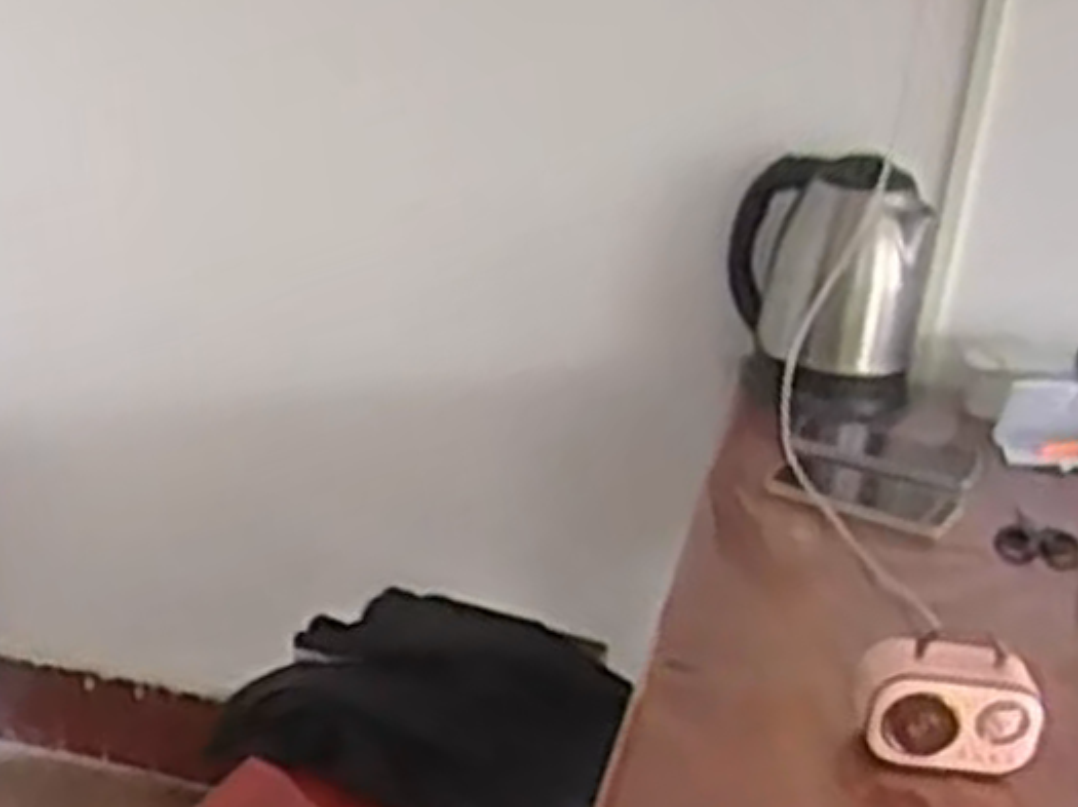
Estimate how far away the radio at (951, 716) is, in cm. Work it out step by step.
Endpoints: (856, 708), (1045, 708)
Actual size ~ 12.4 cm
Size in the image = 1045 - 856 = 189 px
Focal length ~ 1650 px
Distance = focal length * actual size / size in the image = 1650 * 12.4 / 189 = 108.3 cm
